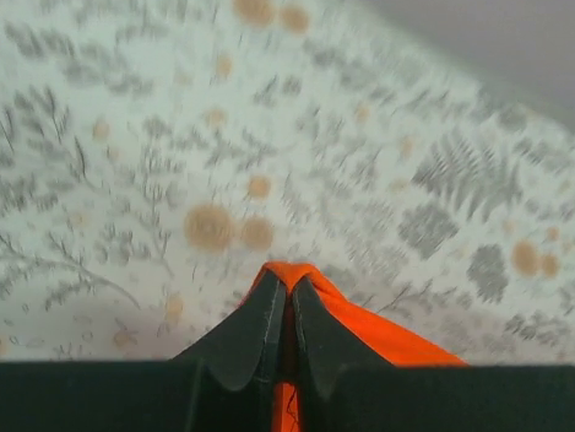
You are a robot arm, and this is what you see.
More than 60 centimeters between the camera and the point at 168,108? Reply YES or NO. NO
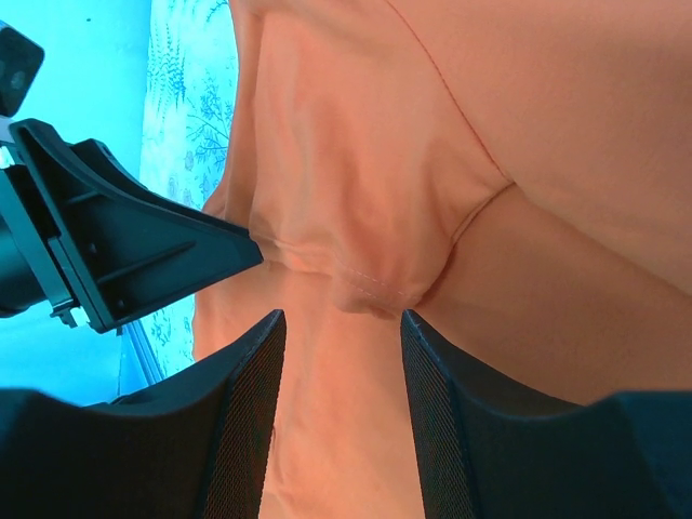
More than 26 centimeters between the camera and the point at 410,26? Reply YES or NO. NO
